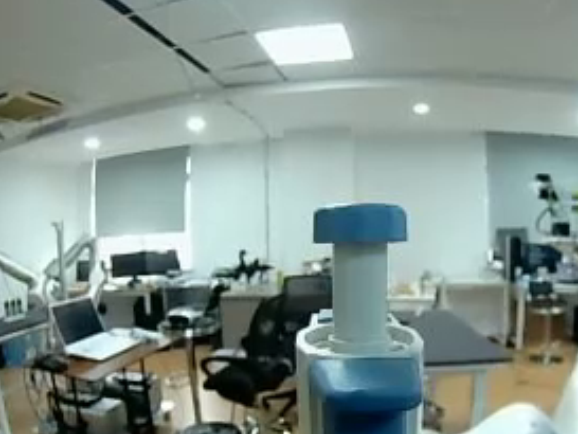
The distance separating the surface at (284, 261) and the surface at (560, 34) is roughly 388.6 cm.
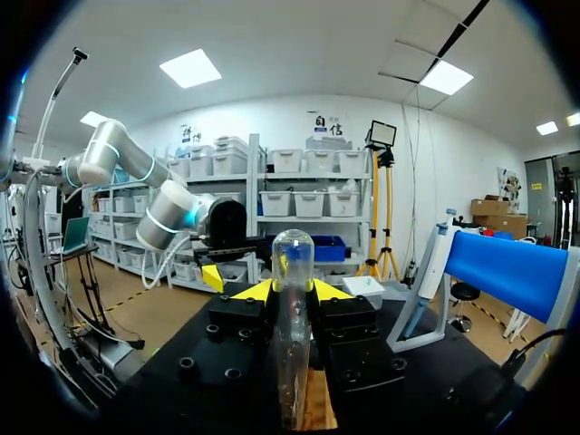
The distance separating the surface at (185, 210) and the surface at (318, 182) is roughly 194.5 cm.
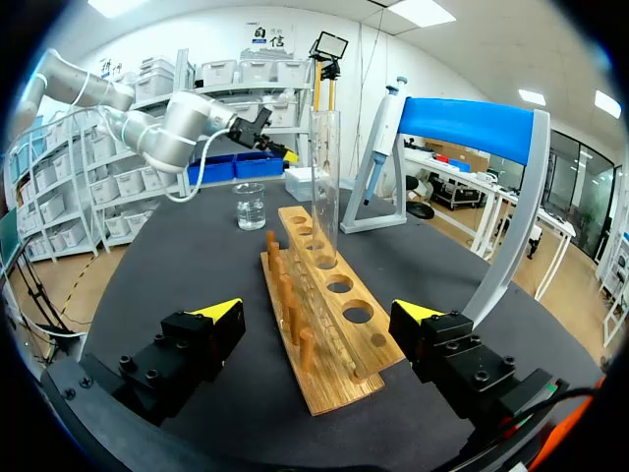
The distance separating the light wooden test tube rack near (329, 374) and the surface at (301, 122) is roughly 224.0 cm.
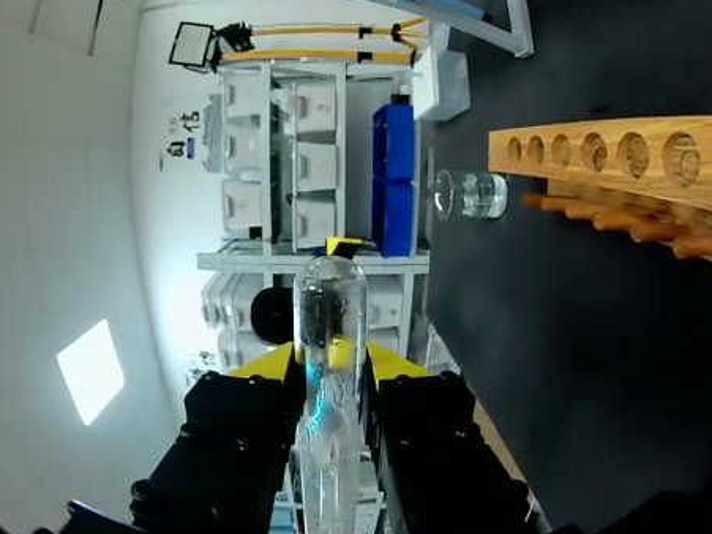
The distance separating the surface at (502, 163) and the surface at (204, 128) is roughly 241.8 cm.
